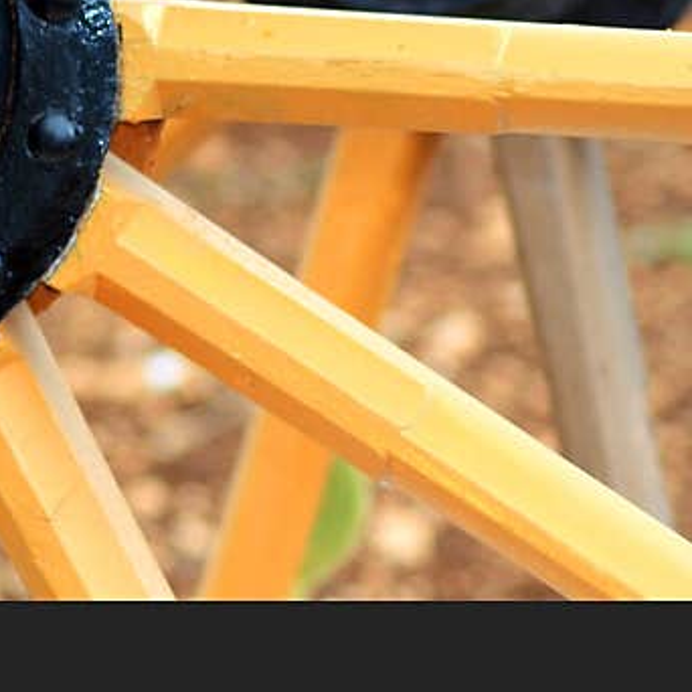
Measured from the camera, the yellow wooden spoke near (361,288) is 1.98 m away.
